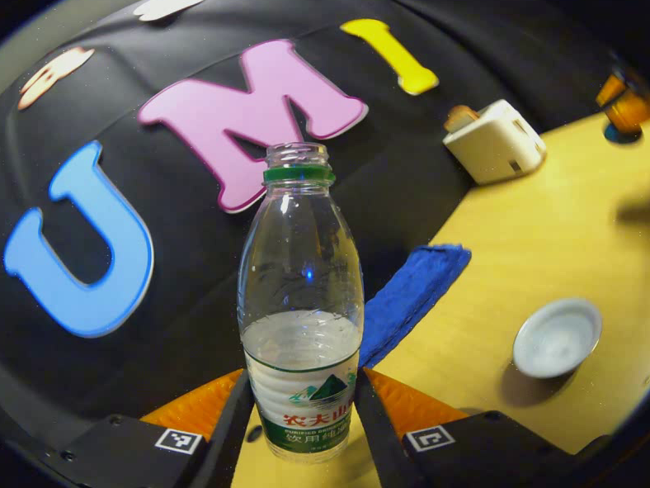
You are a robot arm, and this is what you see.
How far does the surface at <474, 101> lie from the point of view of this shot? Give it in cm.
Around 60.6 cm
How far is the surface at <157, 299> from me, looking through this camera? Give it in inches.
Around 14.3 in
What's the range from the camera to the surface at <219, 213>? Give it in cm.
Around 39.4 cm
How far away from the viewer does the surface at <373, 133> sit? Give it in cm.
Around 49.4 cm
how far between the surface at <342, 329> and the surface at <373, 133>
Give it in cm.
Around 50.0 cm
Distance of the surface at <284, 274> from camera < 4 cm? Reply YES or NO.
NO
